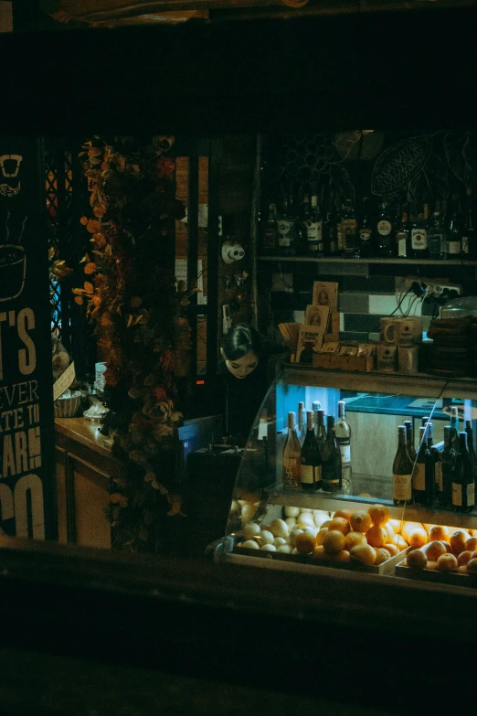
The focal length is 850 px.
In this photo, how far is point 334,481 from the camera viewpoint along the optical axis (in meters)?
3.60

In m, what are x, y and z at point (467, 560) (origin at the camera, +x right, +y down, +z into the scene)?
(0.85, 0.75, 3.17)

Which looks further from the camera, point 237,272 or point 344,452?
point 237,272

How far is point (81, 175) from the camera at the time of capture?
601 cm

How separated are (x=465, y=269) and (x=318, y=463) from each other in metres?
2.20

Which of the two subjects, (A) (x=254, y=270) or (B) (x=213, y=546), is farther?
(A) (x=254, y=270)

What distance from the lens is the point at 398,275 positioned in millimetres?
5602

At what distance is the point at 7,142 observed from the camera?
123 inches

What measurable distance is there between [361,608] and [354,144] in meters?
4.48

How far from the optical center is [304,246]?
18.2 ft

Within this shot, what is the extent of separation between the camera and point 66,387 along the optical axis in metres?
5.21

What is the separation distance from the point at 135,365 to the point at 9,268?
1.34 m

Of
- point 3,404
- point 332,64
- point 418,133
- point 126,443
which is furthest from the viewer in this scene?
point 418,133

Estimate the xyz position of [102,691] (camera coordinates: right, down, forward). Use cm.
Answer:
(-26, 64, 163)

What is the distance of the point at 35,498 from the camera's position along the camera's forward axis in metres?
3.30

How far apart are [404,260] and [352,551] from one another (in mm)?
2361

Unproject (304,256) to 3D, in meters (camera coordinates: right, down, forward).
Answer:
(0.43, -0.66, 5.52)

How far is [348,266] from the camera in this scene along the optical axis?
229 inches

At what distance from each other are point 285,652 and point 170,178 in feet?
10.4

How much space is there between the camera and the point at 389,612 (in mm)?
1594

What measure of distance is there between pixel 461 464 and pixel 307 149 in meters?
3.13

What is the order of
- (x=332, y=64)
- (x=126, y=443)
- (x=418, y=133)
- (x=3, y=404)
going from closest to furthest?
(x=332, y=64)
(x=3, y=404)
(x=126, y=443)
(x=418, y=133)

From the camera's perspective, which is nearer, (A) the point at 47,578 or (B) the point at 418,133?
(A) the point at 47,578
